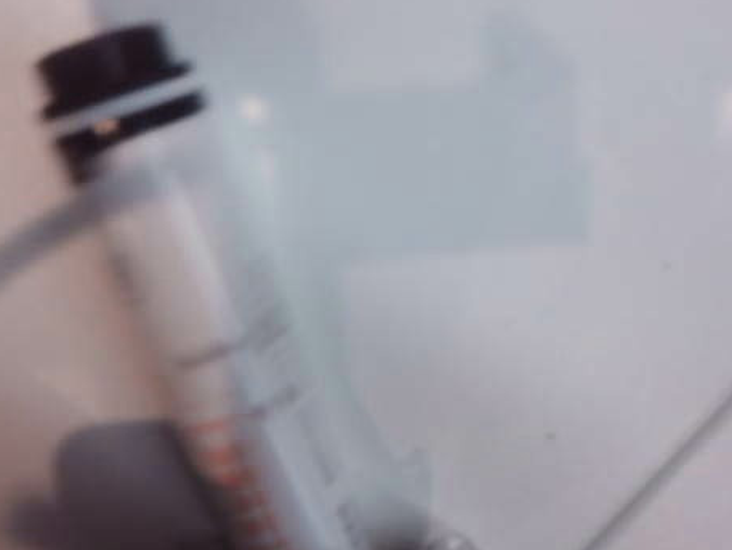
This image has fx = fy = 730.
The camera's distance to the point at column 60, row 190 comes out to 3 in.
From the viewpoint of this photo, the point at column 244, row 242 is 4 in away.
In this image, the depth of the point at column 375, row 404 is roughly 4 in.
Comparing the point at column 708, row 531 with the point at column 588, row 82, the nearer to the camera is the point at column 588, row 82.
